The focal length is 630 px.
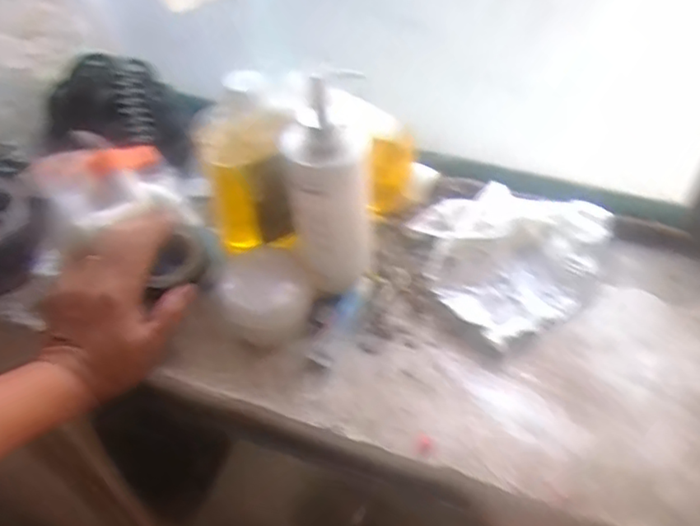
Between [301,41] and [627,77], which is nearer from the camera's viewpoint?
[627,77]

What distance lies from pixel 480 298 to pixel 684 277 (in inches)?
6.67

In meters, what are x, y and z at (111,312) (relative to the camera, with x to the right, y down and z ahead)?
(-0.170, 0.036, 0.453)

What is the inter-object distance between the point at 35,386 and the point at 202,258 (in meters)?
0.14

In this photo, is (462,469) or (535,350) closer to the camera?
(462,469)

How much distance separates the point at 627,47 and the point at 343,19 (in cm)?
21.2

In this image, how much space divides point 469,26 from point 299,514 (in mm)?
932

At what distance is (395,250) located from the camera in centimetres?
53.6

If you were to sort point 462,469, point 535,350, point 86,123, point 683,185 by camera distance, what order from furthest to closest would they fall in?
point 86,123 > point 683,185 > point 535,350 > point 462,469

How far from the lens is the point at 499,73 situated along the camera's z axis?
50.1 centimetres

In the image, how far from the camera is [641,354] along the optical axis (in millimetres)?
454

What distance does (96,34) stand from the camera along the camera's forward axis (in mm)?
627

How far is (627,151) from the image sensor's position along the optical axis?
50.7 cm

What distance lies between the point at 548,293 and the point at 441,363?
0.356 feet

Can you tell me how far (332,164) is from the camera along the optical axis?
426mm

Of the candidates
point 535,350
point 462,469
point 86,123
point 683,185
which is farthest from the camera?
point 86,123

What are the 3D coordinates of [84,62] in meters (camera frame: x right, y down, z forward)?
(-0.252, -0.191, 0.603)

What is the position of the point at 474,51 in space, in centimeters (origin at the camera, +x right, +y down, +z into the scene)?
(9.7, -16.5, 49.5)

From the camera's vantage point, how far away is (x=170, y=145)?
0.58m

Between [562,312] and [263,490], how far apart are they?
2.744 feet

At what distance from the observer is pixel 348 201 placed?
459 millimetres

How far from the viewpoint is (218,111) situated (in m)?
0.47
